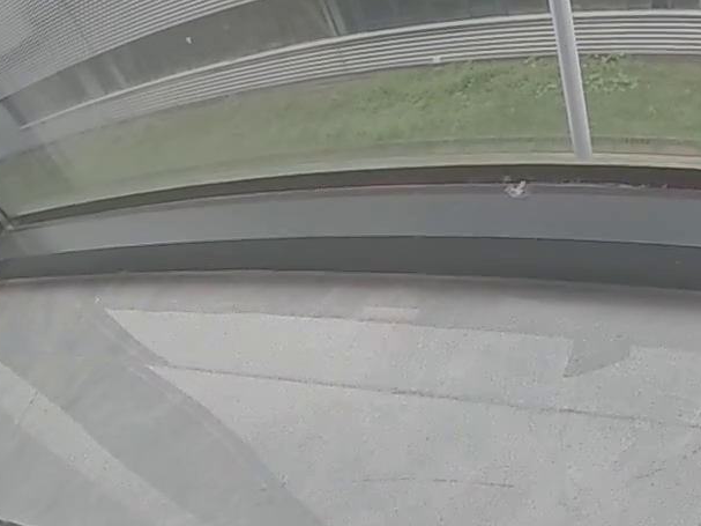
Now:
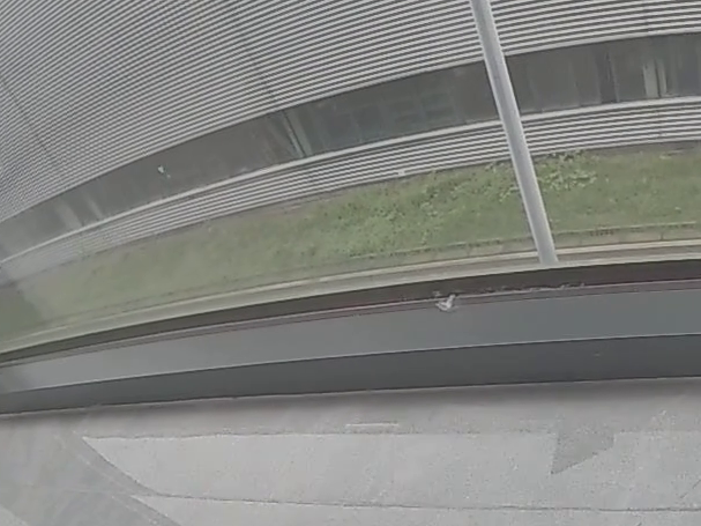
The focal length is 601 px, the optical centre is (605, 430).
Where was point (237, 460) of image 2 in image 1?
[273, 338]
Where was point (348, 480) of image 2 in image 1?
[396, 367]
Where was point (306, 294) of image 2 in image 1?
[358, 167]
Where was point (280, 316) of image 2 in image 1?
[326, 188]
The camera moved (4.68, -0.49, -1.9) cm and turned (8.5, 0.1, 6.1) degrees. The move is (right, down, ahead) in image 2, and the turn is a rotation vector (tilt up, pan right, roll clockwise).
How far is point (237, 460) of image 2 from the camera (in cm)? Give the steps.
Same point in image 1: (273, 338)
Lens distortion: too large to triangulate
Depth ≈ 49.9 cm
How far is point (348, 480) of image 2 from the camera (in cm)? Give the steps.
Same point in image 1: (396, 367)
Lens distortion: too large to triangulate
Depth ≈ 46.1 cm
